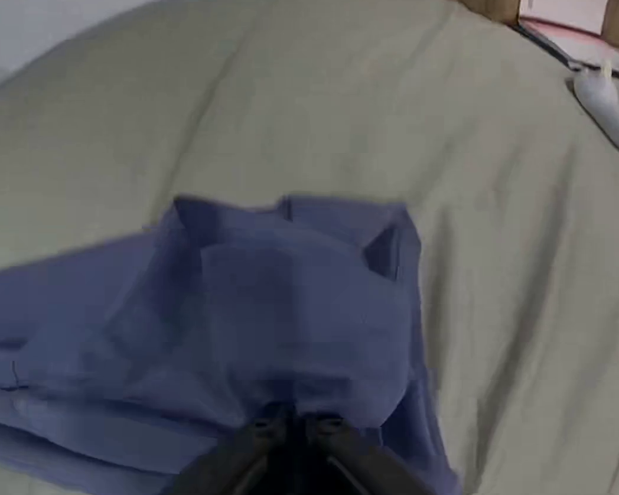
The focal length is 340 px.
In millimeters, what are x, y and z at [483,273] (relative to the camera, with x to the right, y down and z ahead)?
(105, 15, 185)

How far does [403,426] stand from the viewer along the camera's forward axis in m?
0.134

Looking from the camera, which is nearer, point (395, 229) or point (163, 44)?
point (395, 229)

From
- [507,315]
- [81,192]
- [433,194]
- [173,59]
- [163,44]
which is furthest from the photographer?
[163,44]

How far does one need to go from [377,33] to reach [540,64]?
0.727 feet

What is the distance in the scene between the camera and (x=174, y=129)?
0.294 meters

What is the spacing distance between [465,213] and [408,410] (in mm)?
135

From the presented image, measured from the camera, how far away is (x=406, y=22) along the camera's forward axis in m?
0.401

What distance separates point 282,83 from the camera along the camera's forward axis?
316mm

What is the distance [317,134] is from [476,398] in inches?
8.68

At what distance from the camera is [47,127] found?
14.27 inches

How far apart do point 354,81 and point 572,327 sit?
0.282 m

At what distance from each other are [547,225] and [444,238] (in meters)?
0.084

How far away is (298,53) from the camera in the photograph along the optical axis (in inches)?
13.97

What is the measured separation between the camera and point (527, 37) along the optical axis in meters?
0.386

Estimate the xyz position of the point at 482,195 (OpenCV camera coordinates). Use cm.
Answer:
(12.3, -3.8, 21.7)

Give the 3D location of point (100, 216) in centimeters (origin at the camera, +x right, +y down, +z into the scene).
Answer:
(-17.3, -2.8, 24.2)

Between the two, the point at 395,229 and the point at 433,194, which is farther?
the point at 433,194

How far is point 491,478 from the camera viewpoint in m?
0.122

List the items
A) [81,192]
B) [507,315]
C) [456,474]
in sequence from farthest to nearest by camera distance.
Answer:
[81,192] > [507,315] > [456,474]

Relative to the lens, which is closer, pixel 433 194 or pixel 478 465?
pixel 478 465

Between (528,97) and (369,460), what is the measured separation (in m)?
0.372

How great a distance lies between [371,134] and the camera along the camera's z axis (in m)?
0.260
